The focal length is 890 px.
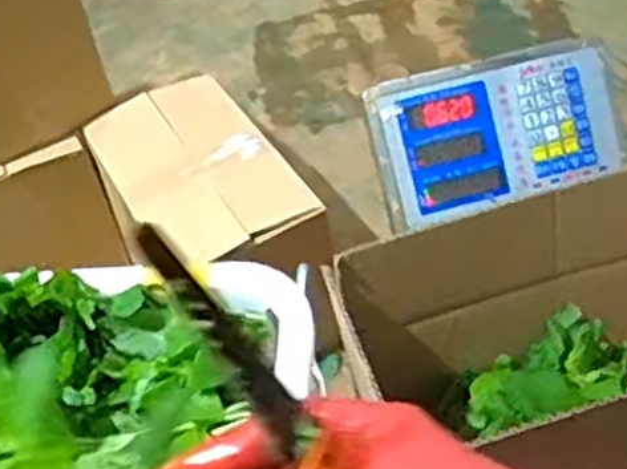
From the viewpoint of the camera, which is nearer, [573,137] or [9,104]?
[573,137]

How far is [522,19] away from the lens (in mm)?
1501

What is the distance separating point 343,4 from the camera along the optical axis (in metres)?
1.58

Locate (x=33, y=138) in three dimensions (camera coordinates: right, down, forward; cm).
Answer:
(-32.2, -11.0, 105.5)

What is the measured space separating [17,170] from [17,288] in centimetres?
43.3

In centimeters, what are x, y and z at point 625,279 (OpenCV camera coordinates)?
(26.1, 3.8, 73.3)

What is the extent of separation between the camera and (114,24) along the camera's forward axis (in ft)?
5.25

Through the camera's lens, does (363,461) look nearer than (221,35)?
Yes

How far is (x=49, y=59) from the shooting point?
3.378ft

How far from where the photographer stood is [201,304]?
12.22 inches

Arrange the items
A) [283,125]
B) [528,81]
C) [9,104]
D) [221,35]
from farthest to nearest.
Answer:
[221,35], [283,125], [9,104], [528,81]

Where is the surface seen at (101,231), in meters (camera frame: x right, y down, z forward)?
(-0.261, -0.003, 1.122)

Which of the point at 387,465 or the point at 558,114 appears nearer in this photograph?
the point at 387,465

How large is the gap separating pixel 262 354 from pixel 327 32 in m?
0.98

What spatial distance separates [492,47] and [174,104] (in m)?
0.63

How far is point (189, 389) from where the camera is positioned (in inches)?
25.47

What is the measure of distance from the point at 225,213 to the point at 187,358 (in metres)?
0.31

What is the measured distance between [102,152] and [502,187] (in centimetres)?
47.6

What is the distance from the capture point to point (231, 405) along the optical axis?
2.106 ft

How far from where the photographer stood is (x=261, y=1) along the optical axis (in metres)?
1.66

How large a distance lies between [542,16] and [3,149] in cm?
88.0

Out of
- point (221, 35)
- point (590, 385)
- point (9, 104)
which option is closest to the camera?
point (590, 385)

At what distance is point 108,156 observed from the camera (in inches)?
40.62
